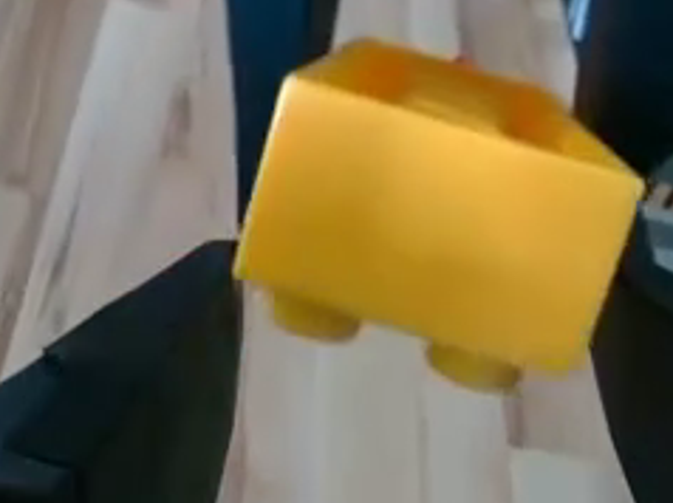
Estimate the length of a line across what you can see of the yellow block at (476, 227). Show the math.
Actual span: about 3.2 cm
Edges: (265, 163), (614, 269)
Span in pixels = sqrt((614 - 265)^2 + (269 - 163)^2) = 365 px
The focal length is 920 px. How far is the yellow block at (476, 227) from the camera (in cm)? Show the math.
Distance = focal length * actual span / span in pixels = 920 * 3.2 / 365 = 8.1 cm
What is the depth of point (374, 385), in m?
0.411
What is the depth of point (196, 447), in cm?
8.1
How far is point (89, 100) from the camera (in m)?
0.456
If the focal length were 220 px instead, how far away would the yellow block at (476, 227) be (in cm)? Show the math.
Distance = focal length * actual span / span in pixels = 220 * 3.2 / 365 = 1.9 cm
